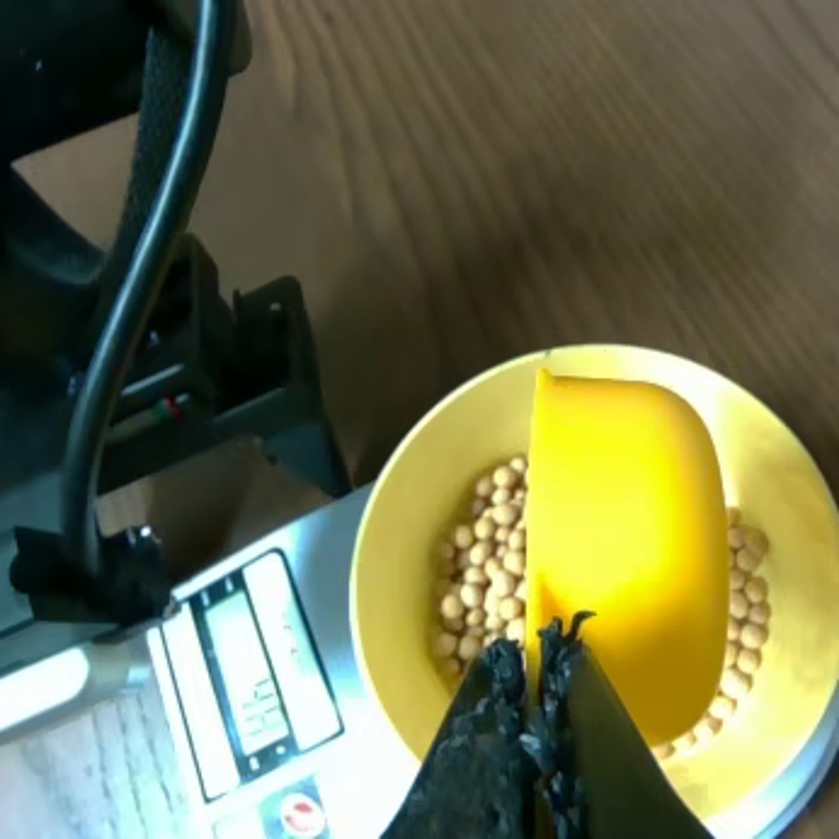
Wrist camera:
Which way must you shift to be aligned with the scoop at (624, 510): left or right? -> right
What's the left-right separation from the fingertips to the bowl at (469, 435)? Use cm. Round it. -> left: 1 centimetre
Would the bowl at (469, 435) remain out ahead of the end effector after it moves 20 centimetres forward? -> no
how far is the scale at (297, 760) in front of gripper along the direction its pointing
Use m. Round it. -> 0.11 metres
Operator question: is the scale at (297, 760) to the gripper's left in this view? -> yes
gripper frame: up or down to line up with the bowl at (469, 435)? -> down
